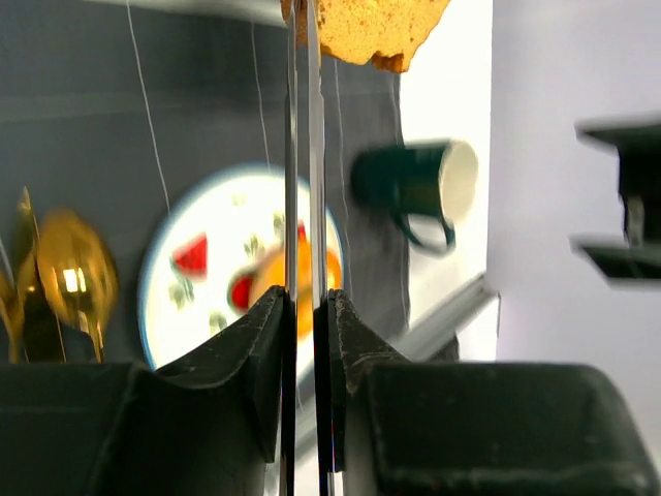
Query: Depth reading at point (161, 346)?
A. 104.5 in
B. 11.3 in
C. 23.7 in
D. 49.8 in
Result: B
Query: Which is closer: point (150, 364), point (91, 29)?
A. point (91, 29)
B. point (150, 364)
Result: A
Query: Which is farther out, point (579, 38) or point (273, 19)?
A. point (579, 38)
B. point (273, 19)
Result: A
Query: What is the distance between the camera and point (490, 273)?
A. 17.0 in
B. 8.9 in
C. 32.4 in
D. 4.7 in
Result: C
